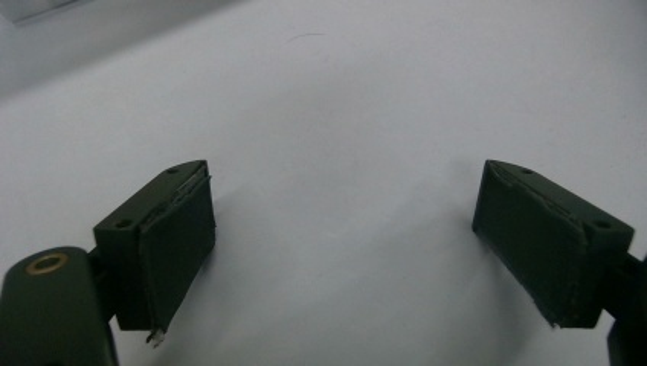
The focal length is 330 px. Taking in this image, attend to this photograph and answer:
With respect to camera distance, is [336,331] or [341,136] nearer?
[336,331]

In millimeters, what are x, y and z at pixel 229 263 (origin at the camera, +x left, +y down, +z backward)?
(28, 24, -99)

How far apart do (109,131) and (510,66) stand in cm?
15.6

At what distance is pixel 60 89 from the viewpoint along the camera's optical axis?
12.7 centimetres

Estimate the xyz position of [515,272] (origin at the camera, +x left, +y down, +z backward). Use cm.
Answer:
(-4.4, 2.0, -7.6)

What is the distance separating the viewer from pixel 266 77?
129mm

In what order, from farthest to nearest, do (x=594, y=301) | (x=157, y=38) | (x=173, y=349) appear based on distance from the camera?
(x=157, y=38) > (x=173, y=349) > (x=594, y=301)

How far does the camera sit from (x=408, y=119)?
0.121 m

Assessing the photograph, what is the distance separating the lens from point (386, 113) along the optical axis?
122 millimetres

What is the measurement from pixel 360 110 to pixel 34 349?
107mm

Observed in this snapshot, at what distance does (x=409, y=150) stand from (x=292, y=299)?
6.3cm

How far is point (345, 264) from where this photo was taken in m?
0.099

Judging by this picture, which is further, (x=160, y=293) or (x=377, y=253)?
(x=377, y=253)

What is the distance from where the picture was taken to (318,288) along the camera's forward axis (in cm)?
9.6

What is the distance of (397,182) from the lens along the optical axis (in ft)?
0.362

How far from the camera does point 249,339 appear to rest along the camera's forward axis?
90mm

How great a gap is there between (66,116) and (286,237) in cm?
9.5

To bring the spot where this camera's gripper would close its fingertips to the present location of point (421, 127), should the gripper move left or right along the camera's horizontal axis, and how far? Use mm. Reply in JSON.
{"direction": "right", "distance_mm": 26}

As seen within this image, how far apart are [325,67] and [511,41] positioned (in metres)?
0.080

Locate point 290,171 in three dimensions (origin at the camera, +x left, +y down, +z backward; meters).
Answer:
(0.011, -0.004, -0.112)

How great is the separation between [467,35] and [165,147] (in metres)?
0.129

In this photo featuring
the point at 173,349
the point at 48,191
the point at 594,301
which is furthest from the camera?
the point at 48,191

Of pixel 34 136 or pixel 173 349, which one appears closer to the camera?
pixel 173 349

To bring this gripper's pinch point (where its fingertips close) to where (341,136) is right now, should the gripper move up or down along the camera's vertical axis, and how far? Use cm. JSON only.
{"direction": "up", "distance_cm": 1.9}

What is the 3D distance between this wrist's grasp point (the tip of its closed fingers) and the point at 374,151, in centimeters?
1.6

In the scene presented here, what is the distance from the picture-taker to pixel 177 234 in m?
0.070

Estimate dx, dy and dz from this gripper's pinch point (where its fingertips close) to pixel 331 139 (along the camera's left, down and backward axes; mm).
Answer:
(7, -17, -6)
